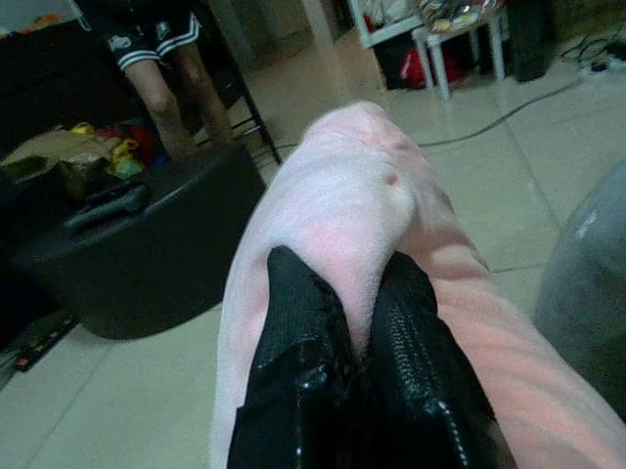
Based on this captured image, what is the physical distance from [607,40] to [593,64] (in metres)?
0.310

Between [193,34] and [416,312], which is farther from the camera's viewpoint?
[193,34]

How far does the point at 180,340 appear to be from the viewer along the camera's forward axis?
0.987 metres

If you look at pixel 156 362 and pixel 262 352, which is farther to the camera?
pixel 156 362

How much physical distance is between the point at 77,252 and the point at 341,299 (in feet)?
3.228

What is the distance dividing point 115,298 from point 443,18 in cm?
130.0

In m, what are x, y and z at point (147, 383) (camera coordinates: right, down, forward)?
(-0.383, 0.351, 0.917)

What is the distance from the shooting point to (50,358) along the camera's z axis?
116.7cm

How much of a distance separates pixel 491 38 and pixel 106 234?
4.399 feet

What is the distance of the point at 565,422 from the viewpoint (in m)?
0.100

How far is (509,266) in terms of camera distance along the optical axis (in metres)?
0.782

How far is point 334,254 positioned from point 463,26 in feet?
4.783

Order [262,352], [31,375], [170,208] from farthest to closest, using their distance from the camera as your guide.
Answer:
[31,375] → [170,208] → [262,352]

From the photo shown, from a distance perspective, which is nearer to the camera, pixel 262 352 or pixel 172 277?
pixel 262 352

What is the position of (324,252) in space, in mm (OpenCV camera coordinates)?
(2, 4, 76)

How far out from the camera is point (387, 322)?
65 mm

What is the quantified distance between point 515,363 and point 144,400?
945 mm

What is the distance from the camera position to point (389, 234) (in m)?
0.080

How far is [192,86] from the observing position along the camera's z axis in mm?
1306

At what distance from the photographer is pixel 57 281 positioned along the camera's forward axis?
95.4 cm

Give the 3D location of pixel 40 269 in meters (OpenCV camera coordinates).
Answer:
(-0.646, 0.090, 0.943)

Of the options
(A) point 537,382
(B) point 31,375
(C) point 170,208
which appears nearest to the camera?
(A) point 537,382

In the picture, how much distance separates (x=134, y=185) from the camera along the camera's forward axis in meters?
0.933
